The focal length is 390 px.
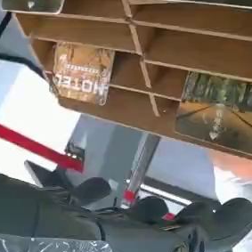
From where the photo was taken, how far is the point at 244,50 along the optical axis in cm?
20.5

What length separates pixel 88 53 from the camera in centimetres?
27.9

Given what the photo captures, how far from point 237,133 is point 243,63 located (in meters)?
0.040

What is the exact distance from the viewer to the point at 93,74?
275 mm

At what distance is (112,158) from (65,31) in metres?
1.283

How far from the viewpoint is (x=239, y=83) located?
218 millimetres

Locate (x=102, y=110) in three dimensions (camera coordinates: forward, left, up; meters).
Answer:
(0.294, 0.017, 0.012)

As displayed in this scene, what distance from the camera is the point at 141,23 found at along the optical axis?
213 mm

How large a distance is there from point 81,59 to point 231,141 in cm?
12.6

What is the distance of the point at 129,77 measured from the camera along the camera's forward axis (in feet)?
0.862

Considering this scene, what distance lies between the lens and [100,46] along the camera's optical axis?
0.836 ft

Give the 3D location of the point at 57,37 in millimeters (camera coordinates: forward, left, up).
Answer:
(275, 48, 62)

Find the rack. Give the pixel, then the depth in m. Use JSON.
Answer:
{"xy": [245, 59], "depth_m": 0.202}

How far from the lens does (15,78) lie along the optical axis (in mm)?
3873
